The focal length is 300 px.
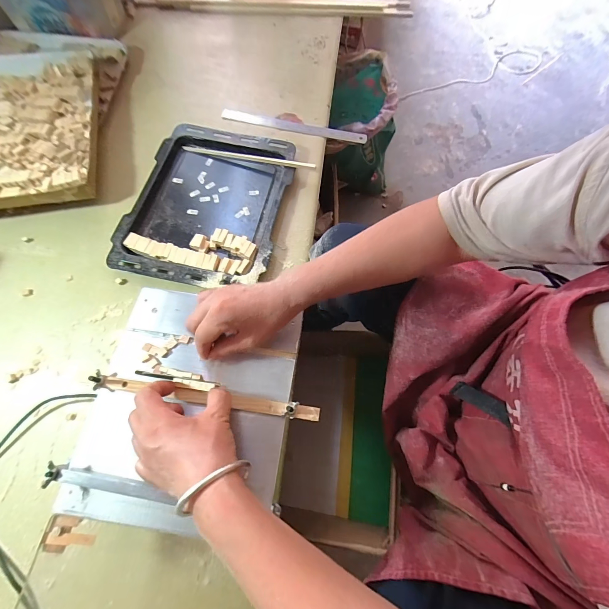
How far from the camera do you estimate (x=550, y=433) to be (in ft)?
0.754

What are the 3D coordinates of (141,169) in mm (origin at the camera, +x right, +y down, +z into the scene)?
(-326, -271, 595)

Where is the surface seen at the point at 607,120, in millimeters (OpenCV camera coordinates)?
(1835, -1114, 1799)

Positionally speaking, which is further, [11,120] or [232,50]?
[232,50]

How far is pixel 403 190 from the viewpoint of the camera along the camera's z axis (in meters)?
1.425

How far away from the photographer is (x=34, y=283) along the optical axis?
0.503 m

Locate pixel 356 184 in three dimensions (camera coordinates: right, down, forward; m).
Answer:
(0.235, -0.542, 1.347)

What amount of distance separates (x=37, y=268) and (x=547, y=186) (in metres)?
0.715

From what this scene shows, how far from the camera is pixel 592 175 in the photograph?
0.217 metres

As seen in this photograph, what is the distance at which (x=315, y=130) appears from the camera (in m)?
0.663

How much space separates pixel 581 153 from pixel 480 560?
41.4cm

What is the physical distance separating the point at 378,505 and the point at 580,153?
2.114ft

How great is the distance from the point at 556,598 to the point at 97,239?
0.790 metres

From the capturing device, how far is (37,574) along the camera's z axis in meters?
0.357

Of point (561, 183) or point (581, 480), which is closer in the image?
point (581, 480)

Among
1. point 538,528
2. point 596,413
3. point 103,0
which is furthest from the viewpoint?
point 103,0

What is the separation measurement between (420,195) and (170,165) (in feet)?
3.947

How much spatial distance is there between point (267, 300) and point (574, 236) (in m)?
0.281

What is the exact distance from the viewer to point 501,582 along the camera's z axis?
31.3 cm

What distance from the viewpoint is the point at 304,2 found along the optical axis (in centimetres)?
87.0

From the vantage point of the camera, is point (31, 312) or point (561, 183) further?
point (31, 312)

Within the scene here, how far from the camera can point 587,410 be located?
0.198m

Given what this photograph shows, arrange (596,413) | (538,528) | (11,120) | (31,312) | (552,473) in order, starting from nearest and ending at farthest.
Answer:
(596,413)
(552,473)
(538,528)
(31,312)
(11,120)
